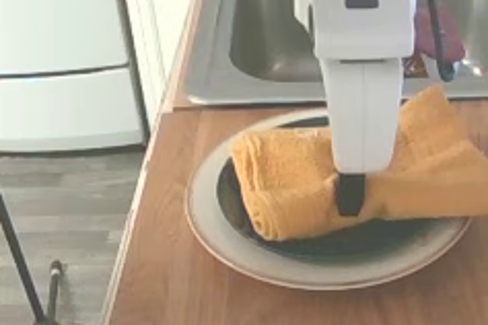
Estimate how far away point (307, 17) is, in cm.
55.3
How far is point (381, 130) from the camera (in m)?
0.523
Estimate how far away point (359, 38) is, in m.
0.508
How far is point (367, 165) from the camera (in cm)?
53.6
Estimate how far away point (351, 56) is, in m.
0.513
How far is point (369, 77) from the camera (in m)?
0.516
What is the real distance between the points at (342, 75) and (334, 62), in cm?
1.1
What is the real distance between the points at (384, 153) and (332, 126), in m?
0.039
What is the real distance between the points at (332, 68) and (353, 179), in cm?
15.3
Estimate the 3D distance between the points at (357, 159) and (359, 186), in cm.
12.1
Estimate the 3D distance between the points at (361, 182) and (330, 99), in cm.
14.8
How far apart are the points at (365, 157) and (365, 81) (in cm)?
5.2
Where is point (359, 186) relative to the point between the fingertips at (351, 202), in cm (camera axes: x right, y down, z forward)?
0.3, -1.6, -2.2
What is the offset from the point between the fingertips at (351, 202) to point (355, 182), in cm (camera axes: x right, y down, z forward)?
-0.1, -2.0, -2.5
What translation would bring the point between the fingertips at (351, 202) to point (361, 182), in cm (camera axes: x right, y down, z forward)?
0.4, -2.0, -2.5
